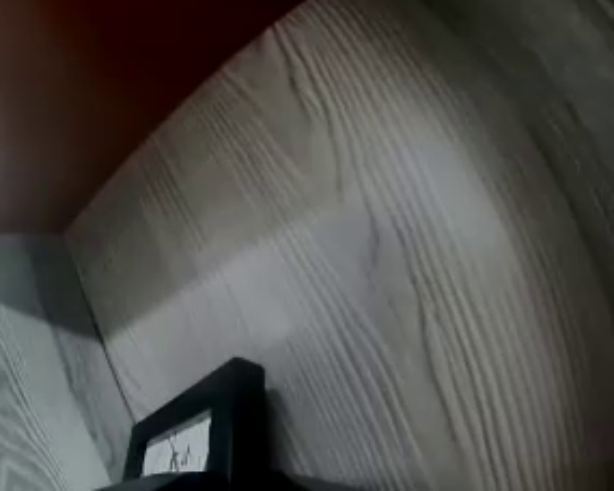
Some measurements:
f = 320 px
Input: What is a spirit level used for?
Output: It is used to check whether a surface is perfectly horizontal or vertical.
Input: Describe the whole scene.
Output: The view is filled mostly by greyish wood-grain panels that meet at a seam on the left. A dark reddish-brown area covers the upper left corner, and a black object with a pale, marked panel sits at the bottom. The lighting is dim, with a soft shadow across the wood grain.
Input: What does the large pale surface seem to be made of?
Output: It seems to be wood or a wood-effect laminate.
Input: Give me the direct distance from the point seen at (414, 265) to the spot at pixel (173, 209).
Output: 12.2 cm
Input: The spot at pixel (173, 209) is it farther from camera than the point seen at (414, 265)?
Output: Yes
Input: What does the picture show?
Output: A dim close-up of a pale wood-grain surface, with a dark reddish area at the upper left and a black-framed object at the bottom.
